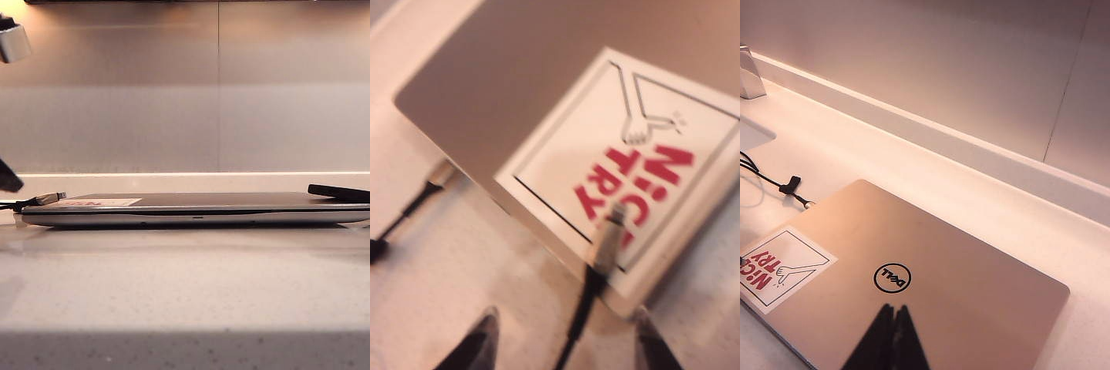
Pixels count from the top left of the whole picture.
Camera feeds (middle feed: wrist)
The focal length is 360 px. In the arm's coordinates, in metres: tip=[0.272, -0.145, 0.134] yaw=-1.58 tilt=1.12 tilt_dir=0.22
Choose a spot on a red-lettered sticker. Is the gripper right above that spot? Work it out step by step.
Red-lettered sticker: at (635, 169)
Going straight down, the gripper lands at: (636, 354)
Error right in the image ≈ 0.011 m
Error up in the image ≈ 0.067 m
Image right, in the arm's axes = (cos(yaw), sin(yaw)) = (cos(-1.58), sin(-1.58)) = (-0.009, -1.000)
Image up, in the arm's axes = (-sin(yaw), cos(yaw)) = (1.000, -0.009)
Move = error right × image right + error up × image up = 0.011 × (-0.009, -1.000) + 0.067 × (1.000, -0.009) = (0.067, -0.012) m
Goal = tip + move = (0.272, -0.145) + (0.067, -0.012) = (0.339, -0.157) m
Distance to move = √(0.067² + (-0.012)²) = 0.068 m
Lined up (within 0.02 m)? 0.068 ≥ 0.02, so no
